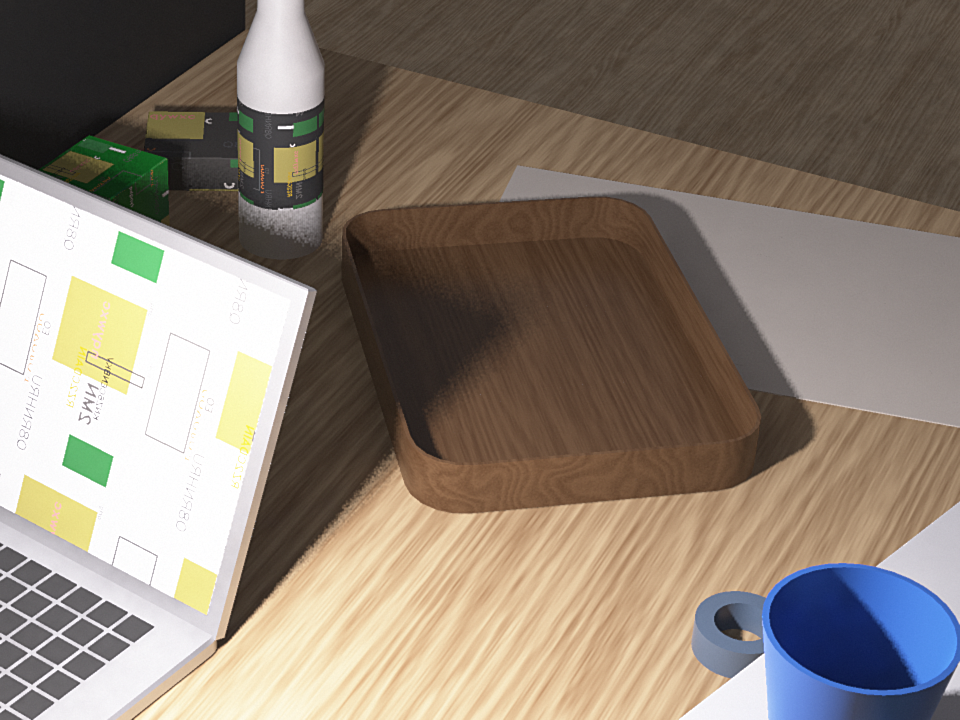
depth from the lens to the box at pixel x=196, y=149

approx. 1.56m

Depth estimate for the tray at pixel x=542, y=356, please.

approx. 1.40m

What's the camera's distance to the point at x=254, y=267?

approx. 1.11m

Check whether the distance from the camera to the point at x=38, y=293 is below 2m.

yes

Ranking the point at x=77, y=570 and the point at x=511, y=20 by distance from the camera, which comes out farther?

the point at x=511, y=20

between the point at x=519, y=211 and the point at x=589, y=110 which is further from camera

the point at x=589, y=110

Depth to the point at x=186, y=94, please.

approx. 1.70m

